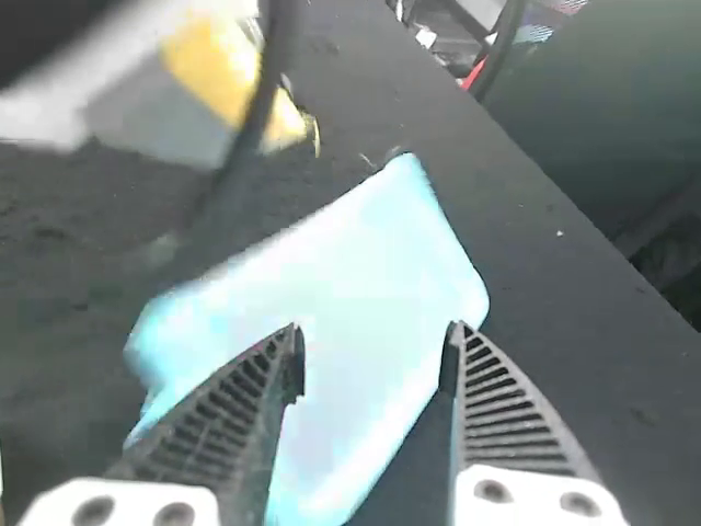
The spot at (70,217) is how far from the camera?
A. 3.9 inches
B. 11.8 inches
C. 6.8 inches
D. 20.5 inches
B
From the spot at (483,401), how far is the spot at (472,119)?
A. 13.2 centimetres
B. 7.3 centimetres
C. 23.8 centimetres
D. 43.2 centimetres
D
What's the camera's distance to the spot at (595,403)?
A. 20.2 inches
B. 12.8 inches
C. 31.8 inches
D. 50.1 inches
B
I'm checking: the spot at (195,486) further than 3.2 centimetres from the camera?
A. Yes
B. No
A
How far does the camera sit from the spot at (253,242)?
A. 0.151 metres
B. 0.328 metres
B
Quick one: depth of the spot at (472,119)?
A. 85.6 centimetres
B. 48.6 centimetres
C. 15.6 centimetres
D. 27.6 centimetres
B
